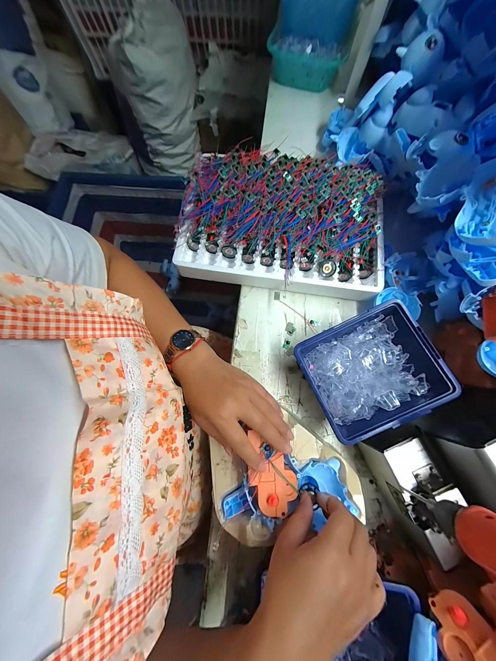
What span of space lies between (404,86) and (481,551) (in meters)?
0.579

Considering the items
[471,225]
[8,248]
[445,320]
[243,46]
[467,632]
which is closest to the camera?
[8,248]

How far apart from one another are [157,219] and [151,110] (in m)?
0.375

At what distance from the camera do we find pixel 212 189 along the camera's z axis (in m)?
0.373

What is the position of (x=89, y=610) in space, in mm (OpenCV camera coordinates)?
(-103, 184, 142)

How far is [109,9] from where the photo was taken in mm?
773

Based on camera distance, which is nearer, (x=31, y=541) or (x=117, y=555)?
(x=31, y=541)

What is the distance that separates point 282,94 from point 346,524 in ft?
2.654

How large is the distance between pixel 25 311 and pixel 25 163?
4.058 ft

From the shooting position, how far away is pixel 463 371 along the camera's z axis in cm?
32.5

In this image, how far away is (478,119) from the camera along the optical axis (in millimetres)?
310

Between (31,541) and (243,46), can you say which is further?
(243,46)

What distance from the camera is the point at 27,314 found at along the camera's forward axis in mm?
149

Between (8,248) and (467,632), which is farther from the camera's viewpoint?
(467,632)

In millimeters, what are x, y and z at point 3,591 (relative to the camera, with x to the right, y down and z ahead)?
(-138, 147, 123)

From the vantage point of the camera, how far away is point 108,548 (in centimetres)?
15.9

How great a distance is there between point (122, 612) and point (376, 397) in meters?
0.325

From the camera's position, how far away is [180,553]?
0.357 metres

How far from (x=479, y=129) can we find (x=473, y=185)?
0.388ft

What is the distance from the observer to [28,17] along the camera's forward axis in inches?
33.81

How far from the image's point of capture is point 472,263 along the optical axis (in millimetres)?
273

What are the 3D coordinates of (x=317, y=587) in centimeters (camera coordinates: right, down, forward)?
(5.7, 21.0, 17.8)

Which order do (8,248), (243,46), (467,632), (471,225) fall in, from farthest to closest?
(243,46), (471,225), (467,632), (8,248)
